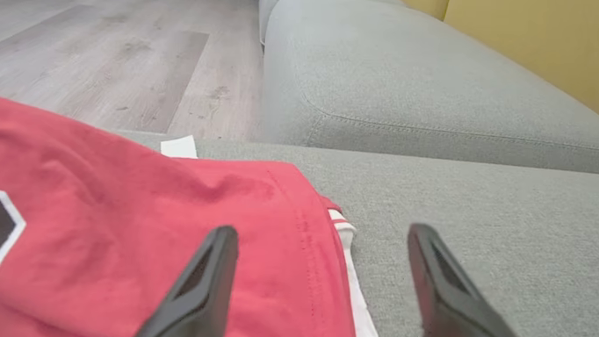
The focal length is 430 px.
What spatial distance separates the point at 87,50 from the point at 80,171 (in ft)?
5.755

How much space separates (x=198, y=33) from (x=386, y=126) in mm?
1836

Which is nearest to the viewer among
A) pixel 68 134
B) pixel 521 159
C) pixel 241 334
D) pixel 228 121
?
pixel 241 334

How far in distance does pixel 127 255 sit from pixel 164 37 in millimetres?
2053

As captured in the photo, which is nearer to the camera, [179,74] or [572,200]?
[572,200]

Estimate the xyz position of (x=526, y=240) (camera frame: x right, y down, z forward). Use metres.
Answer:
(0.145, 0.046, 0.264)

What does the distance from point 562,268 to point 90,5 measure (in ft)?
8.655

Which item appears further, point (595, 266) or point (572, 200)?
point (572, 200)

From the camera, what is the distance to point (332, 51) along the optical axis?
0.764m

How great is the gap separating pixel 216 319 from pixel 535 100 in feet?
2.374

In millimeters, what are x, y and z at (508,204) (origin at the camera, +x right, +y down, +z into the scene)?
(155, 26, 310)

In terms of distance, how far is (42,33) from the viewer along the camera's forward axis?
5.997ft

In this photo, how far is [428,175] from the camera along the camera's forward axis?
0.348 metres

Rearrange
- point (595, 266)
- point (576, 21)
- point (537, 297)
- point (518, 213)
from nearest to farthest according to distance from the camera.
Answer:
point (537, 297), point (595, 266), point (518, 213), point (576, 21)

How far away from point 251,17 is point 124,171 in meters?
2.639

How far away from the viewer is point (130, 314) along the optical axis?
5.72 inches

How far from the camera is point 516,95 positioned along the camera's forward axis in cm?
67.5

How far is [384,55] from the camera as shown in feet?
2.435

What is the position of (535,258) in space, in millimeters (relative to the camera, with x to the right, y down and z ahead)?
(142, 54, 247)

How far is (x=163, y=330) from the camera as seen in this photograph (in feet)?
0.238

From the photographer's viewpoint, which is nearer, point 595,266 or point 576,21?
point 595,266

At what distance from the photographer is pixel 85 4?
2.395 metres

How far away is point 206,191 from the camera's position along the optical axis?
0.230 meters
